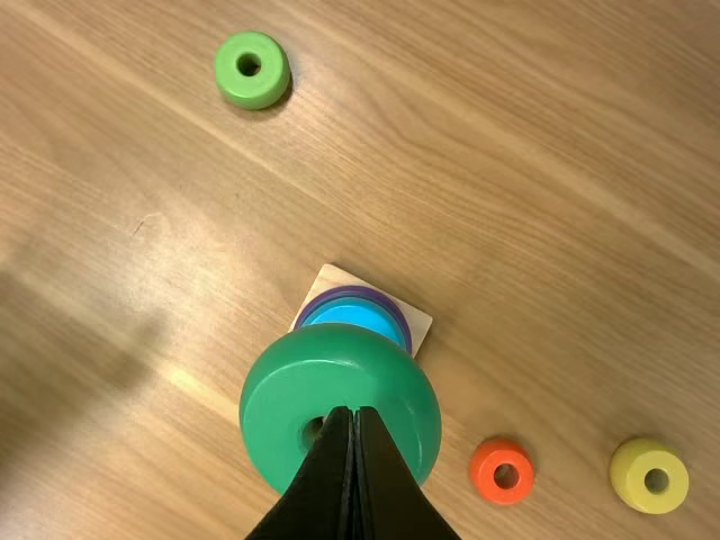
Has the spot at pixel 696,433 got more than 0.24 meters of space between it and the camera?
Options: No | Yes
Yes
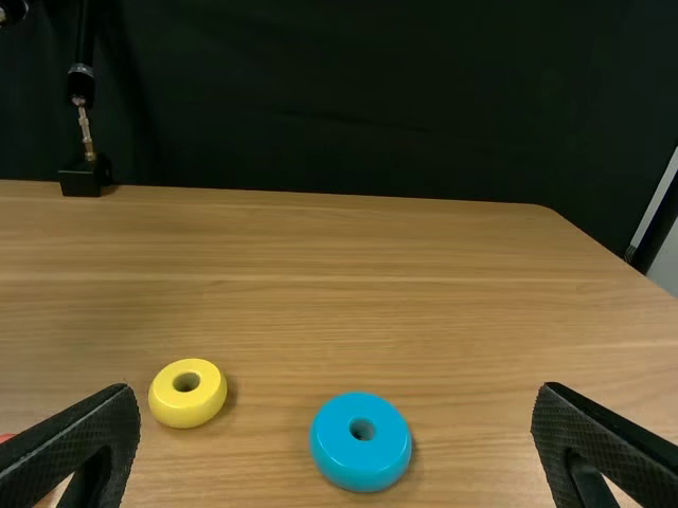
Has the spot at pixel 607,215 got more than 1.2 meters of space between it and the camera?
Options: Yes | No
No
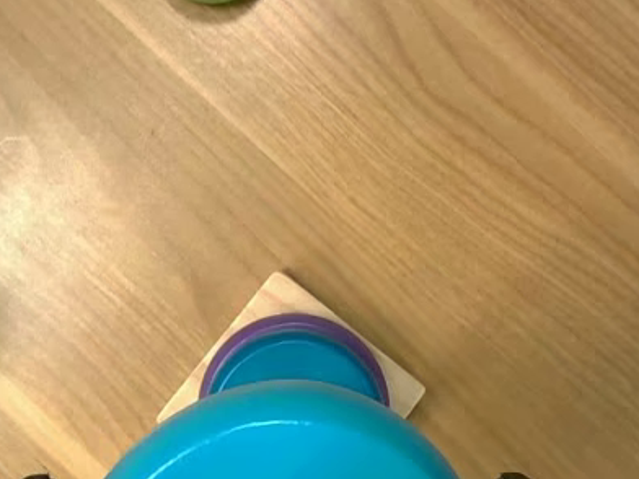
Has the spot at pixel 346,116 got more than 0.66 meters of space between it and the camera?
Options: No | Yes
No
